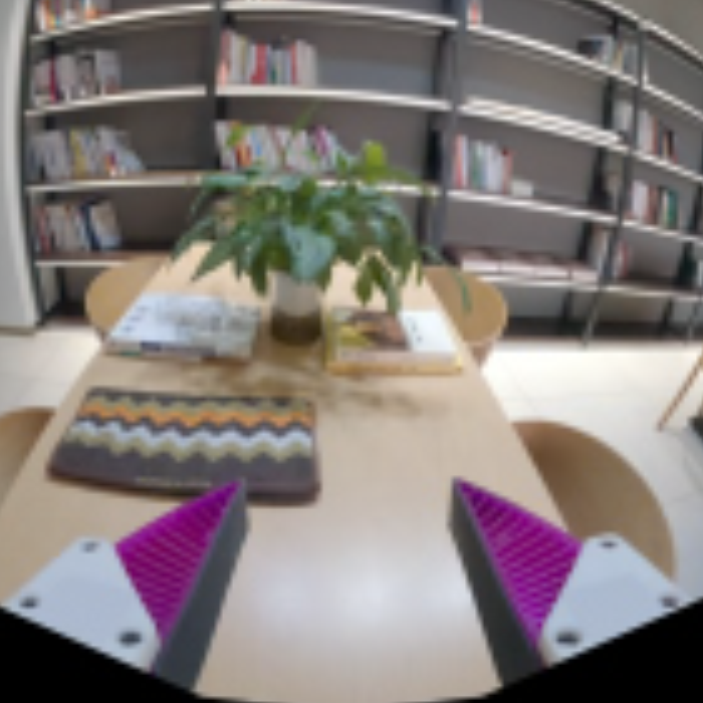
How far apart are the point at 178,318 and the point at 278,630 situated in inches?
22.34

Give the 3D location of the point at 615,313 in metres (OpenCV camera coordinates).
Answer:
(1.861, -0.229, 2.694)

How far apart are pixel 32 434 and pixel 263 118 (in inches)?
72.39

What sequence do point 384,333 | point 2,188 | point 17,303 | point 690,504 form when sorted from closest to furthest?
1. point 384,333
2. point 690,504
3. point 2,188
4. point 17,303

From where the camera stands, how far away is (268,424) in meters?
0.565

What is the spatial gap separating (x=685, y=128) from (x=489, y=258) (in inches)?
69.90

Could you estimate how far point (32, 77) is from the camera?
4.679 feet

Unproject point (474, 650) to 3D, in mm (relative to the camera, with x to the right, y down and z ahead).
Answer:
(116, 285, 329)

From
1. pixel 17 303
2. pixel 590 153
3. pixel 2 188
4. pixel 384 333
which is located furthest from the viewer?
pixel 590 153

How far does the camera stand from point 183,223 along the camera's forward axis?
2.132 metres

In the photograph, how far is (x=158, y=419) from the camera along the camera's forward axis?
549 millimetres

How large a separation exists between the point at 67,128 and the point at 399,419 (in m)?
2.354

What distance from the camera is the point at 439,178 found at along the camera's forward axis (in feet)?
6.267

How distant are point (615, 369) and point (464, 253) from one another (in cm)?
114.6

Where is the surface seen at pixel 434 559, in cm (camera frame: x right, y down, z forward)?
(8.8, 22.3, 42.6)

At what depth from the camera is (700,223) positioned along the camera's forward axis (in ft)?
7.525

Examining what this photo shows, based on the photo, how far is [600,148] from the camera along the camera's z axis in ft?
6.755

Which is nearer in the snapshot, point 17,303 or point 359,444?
point 359,444

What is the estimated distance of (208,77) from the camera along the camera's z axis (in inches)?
59.95

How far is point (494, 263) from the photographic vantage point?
2.132m

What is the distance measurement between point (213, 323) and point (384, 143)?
5.494ft

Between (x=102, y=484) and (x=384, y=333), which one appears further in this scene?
(x=384, y=333)

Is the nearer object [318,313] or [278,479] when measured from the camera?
[278,479]
